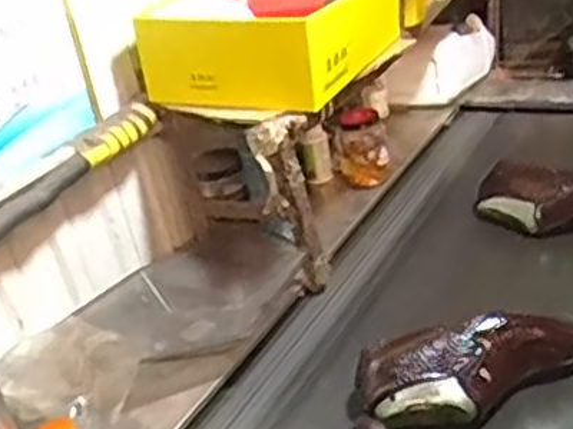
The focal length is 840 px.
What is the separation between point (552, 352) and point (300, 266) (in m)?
0.373

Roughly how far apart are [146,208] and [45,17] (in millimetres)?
338

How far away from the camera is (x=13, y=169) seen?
3.262ft

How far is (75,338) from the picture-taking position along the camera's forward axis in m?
1.010

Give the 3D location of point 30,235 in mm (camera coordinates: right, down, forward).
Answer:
(-317, 26, 1061)

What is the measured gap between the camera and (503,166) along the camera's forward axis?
4.041 feet

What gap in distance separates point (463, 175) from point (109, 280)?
24.23 inches

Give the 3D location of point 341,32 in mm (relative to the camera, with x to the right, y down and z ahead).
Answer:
(70, -231, 1073)

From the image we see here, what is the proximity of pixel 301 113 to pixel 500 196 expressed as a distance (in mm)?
366

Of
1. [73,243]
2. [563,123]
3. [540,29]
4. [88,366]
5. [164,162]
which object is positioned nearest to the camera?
[88,366]

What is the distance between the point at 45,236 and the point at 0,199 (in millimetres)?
117

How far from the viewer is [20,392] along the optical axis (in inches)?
39.03

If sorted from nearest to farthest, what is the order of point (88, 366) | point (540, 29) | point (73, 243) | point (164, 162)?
point (88, 366) → point (73, 243) → point (164, 162) → point (540, 29)

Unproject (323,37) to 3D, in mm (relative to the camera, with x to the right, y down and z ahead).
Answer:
(45, -216, 1039)

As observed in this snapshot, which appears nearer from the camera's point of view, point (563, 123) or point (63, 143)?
point (63, 143)

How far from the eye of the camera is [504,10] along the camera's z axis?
60.94 inches

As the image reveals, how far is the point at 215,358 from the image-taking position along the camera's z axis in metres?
1.071

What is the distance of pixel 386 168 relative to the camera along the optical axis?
136.9 centimetres

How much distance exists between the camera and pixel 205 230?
1.228 meters

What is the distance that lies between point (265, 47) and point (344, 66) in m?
0.113

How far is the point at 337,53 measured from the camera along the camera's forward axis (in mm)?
1065

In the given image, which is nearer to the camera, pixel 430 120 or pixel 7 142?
pixel 7 142

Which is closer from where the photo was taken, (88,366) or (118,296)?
(88,366)
